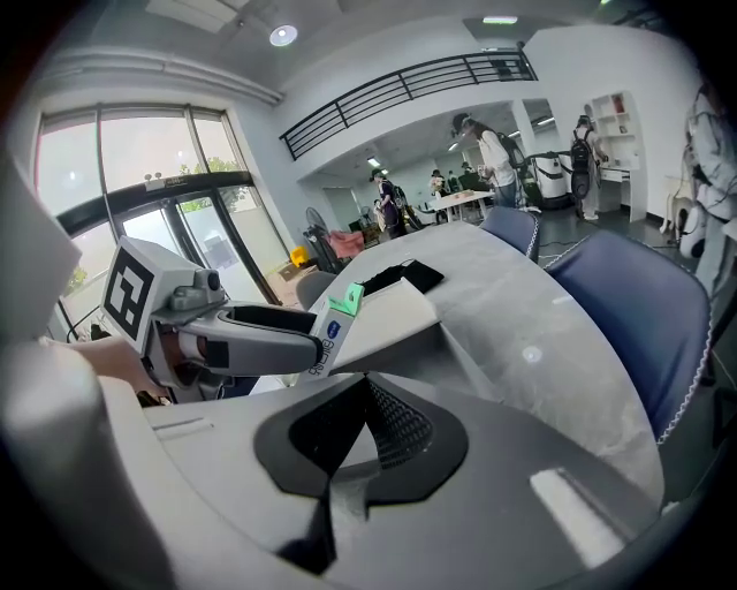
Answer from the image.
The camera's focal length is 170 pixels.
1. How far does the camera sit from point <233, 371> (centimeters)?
9.0 centimeters.
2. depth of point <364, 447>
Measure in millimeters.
152 millimeters.
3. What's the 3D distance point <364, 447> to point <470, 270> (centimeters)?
42.7 centimeters.
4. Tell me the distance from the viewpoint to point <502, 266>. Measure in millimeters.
355 millimeters.
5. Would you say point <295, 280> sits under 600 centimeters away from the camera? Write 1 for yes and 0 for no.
1
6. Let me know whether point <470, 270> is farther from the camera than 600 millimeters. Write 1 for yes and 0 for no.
0
